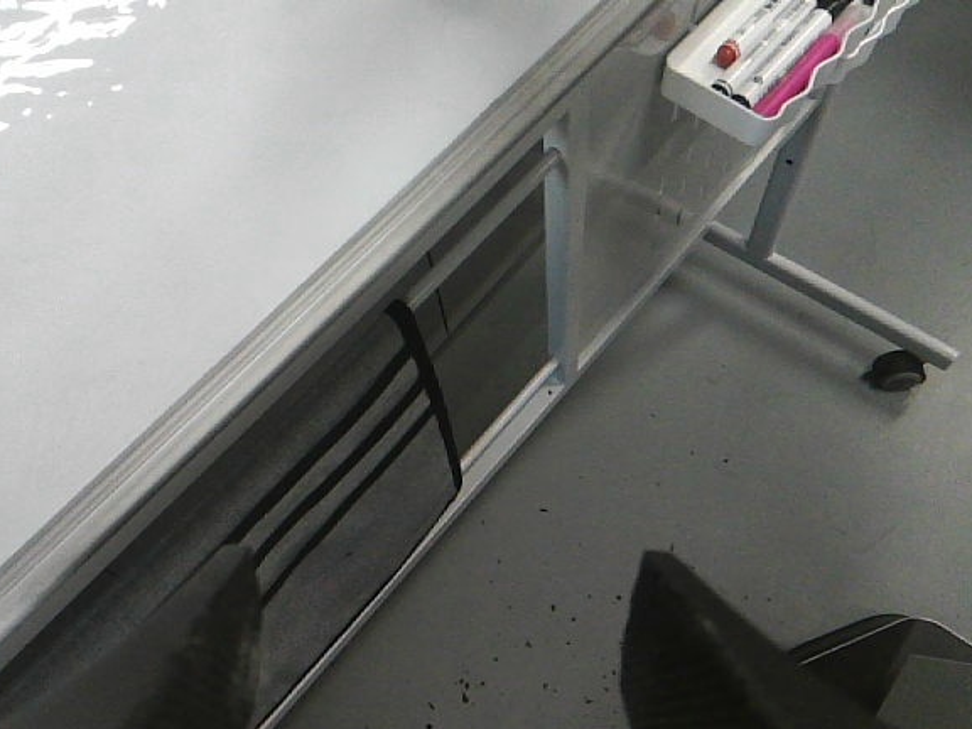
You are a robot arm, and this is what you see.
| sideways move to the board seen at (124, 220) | Left: 0.107 meters. |
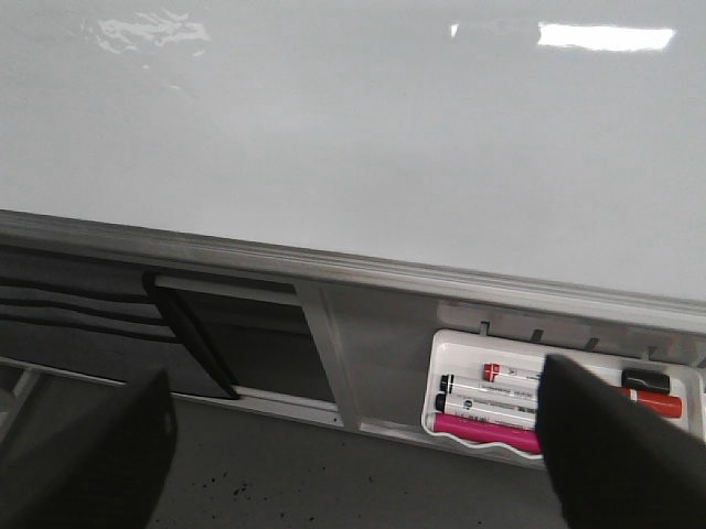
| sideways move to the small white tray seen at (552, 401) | Right: 0.038 meters. |
